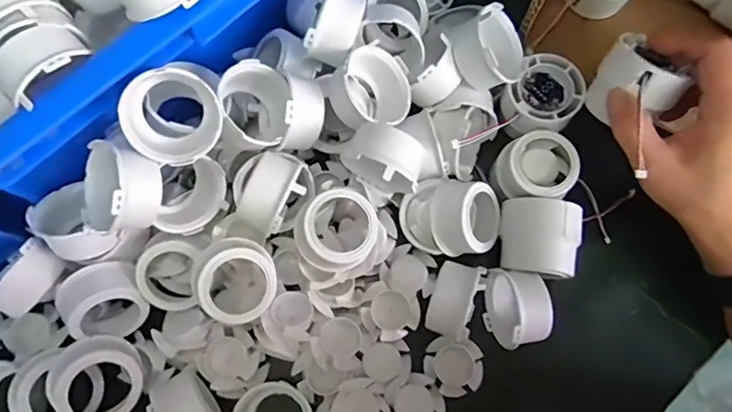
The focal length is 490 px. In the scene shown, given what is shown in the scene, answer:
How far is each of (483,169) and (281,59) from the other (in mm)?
174

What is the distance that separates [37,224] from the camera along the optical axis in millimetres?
309

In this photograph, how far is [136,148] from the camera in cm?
28.3

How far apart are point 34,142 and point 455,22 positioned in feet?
0.958

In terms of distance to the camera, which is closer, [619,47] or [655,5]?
[619,47]

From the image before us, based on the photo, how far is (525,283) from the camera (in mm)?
327

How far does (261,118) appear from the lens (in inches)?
13.66

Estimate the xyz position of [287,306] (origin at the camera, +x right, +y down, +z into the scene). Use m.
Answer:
(-0.055, 0.071, 0.349)

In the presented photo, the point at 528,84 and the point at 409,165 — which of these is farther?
the point at 528,84

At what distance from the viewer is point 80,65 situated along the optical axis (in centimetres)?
27.4

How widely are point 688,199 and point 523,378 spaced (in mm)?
200

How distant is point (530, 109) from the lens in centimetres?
35.0

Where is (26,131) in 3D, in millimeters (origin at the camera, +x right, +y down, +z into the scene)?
(-185, -41, 269)

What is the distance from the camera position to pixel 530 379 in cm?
41.8

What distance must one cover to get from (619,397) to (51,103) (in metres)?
0.442

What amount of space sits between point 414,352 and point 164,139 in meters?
0.221

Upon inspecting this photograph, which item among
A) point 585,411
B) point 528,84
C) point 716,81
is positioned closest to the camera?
point 716,81

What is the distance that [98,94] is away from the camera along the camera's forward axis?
283 millimetres

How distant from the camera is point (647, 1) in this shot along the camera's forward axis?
421 mm

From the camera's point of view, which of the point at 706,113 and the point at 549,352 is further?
the point at 549,352

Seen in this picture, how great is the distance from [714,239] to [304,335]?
0.272 m

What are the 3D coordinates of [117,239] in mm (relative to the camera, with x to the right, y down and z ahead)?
(-161, 22, 320)

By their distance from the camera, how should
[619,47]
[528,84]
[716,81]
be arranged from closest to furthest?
[716,81]
[619,47]
[528,84]
